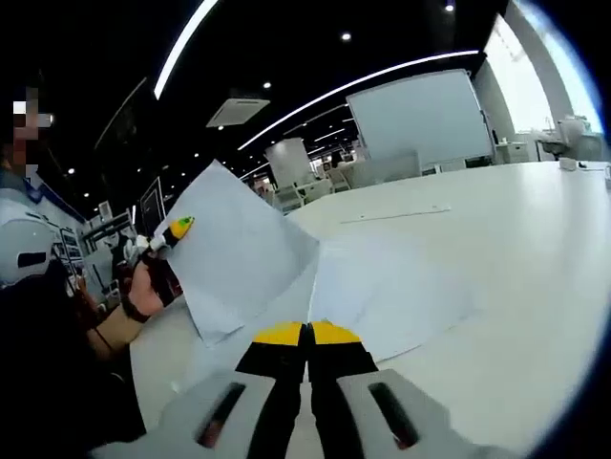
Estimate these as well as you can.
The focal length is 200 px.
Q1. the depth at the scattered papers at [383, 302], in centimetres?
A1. 19.6 cm.

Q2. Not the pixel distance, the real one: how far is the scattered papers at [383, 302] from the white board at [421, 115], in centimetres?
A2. 127.1 cm.

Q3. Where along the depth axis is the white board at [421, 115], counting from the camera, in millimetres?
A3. 945 mm.

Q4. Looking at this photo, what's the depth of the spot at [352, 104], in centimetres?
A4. 111.5 cm.

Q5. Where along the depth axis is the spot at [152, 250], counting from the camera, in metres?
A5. 0.279 m.

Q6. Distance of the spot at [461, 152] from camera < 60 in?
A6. Yes.

